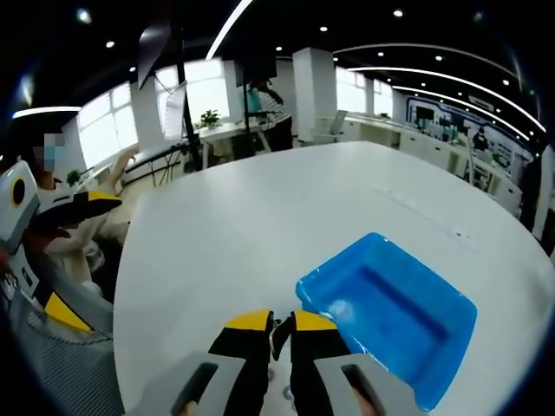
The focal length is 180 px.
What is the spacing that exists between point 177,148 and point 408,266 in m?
0.71

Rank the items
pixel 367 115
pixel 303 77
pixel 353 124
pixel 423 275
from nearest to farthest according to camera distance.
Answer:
1. pixel 423 275
2. pixel 353 124
3. pixel 303 77
4. pixel 367 115

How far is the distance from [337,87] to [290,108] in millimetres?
1558

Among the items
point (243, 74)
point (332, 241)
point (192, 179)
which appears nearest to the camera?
point (332, 241)

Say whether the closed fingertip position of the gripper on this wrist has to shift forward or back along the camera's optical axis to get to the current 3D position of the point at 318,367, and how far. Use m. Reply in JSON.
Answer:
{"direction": "back", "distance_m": 0.078}

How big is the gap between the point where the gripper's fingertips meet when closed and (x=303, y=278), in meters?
0.03

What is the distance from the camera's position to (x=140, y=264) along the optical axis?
9.41 inches

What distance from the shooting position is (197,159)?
75.8 cm

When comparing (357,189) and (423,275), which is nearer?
(423,275)

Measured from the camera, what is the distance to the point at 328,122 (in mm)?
3148

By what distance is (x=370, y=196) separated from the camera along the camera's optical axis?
0.38m

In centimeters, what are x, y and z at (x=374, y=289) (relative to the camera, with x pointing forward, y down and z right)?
(18.8, 8.1, 11.2)

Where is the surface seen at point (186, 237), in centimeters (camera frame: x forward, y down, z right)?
(29.3, 2.9, -16.5)

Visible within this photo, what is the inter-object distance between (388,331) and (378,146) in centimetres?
94.3

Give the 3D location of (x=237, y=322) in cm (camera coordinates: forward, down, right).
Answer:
(8.2, 5.2, -2.2)

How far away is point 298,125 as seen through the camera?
380.2cm

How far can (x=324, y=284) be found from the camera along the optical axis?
175mm

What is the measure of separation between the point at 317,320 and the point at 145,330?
0.21m

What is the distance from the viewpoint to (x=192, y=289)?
20.6 centimetres

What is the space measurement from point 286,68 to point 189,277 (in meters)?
5.07

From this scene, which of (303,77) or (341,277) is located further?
(303,77)

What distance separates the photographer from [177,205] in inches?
15.59

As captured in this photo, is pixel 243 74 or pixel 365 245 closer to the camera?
pixel 365 245

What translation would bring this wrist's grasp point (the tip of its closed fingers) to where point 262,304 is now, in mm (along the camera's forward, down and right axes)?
(64, 31, -24)

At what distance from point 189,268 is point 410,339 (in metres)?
0.29

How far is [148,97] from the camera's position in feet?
8.19

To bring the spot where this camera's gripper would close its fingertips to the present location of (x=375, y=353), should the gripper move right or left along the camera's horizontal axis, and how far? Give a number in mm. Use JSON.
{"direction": "right", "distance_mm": 89}
